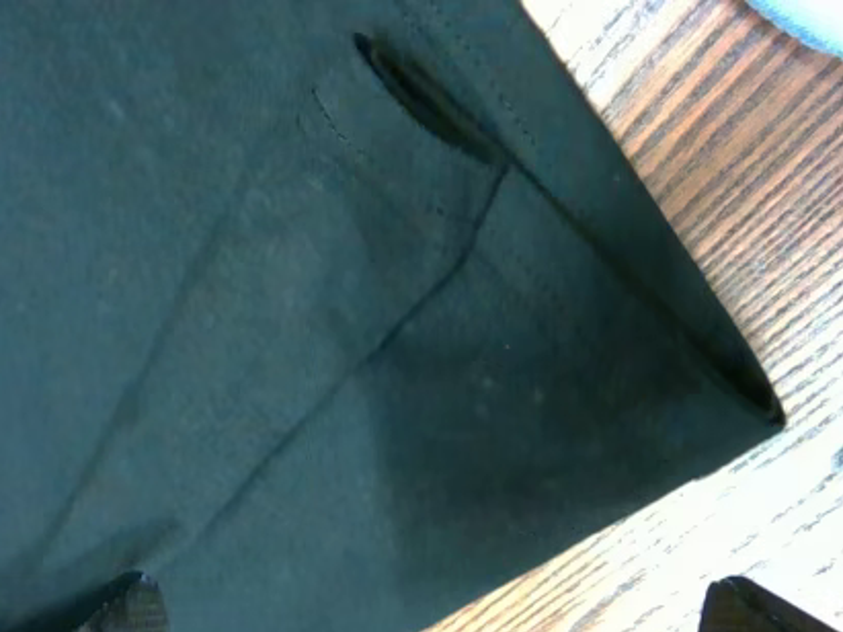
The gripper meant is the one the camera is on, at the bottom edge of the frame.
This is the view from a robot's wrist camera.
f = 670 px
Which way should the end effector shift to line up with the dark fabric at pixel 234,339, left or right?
Left.
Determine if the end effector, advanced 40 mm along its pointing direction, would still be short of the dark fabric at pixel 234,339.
Yes.
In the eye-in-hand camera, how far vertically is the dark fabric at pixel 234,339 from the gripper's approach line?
Up: 8 mm.
